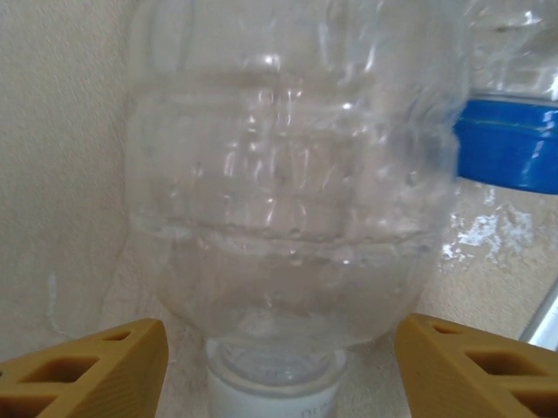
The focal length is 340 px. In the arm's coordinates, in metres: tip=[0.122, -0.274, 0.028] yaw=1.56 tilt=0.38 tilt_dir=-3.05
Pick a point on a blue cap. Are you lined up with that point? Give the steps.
Blue cap: pixel (508, 139)
Spot straight below the gripper: (278, 330)
Offset right in the picture ≈ 0.051 m
Offset up in the picture ≈ 0.051 m
Picture right, in the arm's axes = (cos(yaw), sin(yaw)) = (cos(1.56), sin(1.56)) = (0.011, 1.000)
Picture up, in the arm's axes = (-sin(yaw), cos(yaw)) = (-1.000, 0.011)
Move = offset right × picture right + offset up × picture up = 0.051 × (0.011, 1.000) + 0.051 × (-1.000, 0.011) = (-0.050, 0.052) m
Target = tip + move = (0.122, -0.274) + (-0.050, 0.052) = (0.072, -0.222) m
Length of the move = √((-0.050)² + 0.052²) = 0.072 m
Lined up (within 0.02 m)? 0.072 ≥ 0.02, so no
